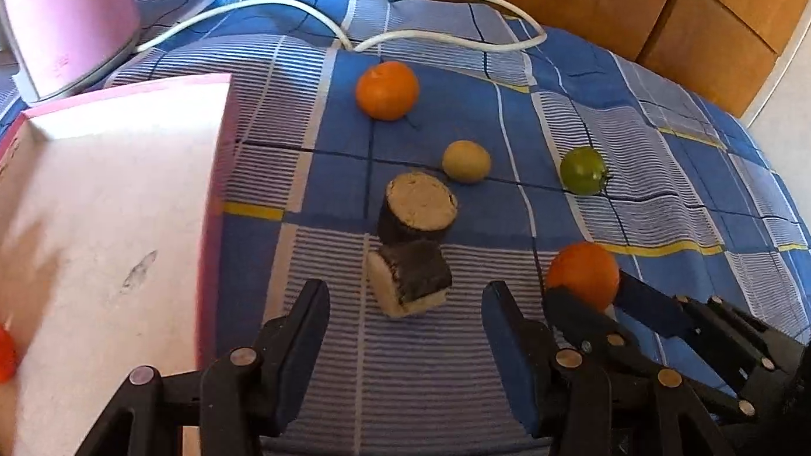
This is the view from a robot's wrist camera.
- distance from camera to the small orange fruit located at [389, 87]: 21.7 cm
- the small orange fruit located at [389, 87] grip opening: 4.1 cm
